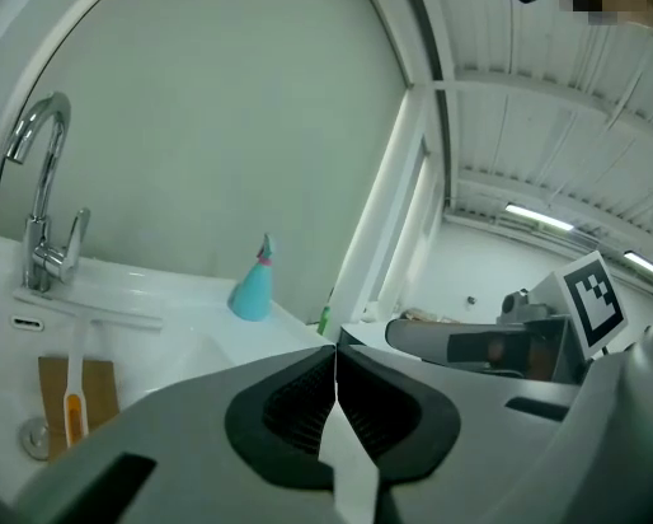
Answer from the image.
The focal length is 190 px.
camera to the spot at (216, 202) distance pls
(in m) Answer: 0.55 m
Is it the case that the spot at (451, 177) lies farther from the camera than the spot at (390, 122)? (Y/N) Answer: Y
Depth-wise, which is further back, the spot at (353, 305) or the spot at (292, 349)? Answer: The spot at (353, 305)
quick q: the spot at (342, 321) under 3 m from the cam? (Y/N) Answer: Y
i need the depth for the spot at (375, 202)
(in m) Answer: 1.29 m
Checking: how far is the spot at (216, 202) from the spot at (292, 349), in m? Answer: 0.50 m
